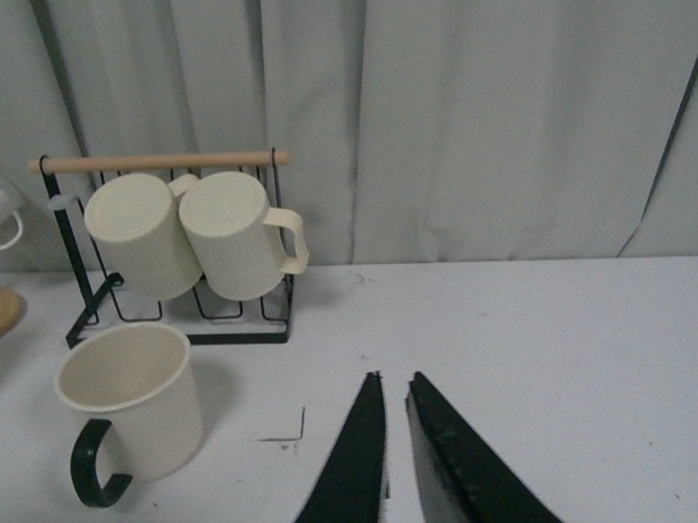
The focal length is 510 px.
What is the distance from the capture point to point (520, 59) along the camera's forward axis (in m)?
0.499

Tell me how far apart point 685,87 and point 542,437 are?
1.208 ft

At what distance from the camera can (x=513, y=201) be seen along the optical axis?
590 mm

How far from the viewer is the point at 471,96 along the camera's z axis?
1.688 ft

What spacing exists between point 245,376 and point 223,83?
0.919 ft

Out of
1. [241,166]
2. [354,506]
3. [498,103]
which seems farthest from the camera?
[498,103]

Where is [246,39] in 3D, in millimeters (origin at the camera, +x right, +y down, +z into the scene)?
(-94, -205, 468)

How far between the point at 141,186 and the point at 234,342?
17.8 cm

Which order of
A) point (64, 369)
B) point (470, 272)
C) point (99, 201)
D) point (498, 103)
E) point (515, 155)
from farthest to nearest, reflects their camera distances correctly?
point (470, 272) > point (515, 155) > point (498, 103) > point (99, 201) > point (64, 369)

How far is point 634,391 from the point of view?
45.5cm

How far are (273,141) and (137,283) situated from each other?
0.194 metres

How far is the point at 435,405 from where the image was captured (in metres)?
0.086

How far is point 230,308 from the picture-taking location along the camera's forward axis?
542 millimetres

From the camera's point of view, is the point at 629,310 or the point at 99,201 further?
the point at 629,310

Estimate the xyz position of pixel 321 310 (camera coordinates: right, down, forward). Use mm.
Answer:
(-31, 54, 560)

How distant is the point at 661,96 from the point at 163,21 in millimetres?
485

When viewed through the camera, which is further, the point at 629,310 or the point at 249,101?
the point at 629,310

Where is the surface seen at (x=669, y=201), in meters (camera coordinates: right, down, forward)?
(0.363, -0.068, 0.589)

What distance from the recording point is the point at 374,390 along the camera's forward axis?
97mm

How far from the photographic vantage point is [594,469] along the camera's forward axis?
1.264 feet

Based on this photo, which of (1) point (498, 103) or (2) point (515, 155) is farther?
(2) point (515, 155)

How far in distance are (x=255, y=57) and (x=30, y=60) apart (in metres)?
0.217

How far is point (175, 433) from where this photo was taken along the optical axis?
0.360 meters
